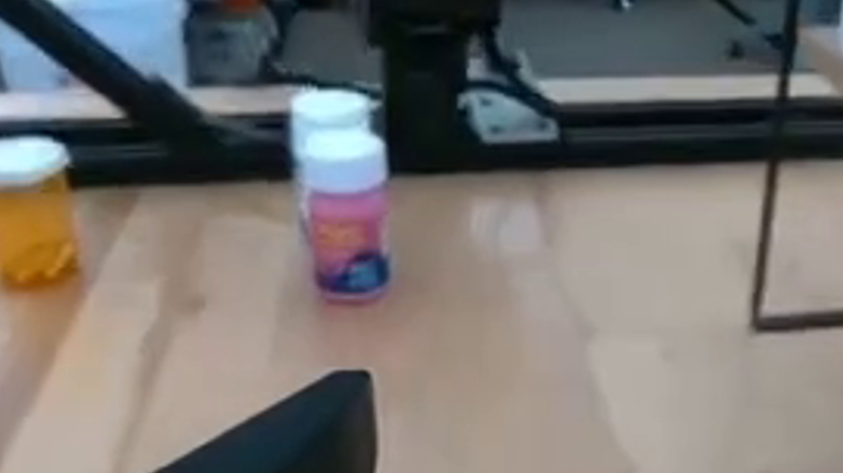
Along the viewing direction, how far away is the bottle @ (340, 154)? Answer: 46.8 centimeters.
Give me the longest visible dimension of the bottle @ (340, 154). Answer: 8.1 centimeters.
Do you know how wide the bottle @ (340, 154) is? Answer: 3.7 centimeters.
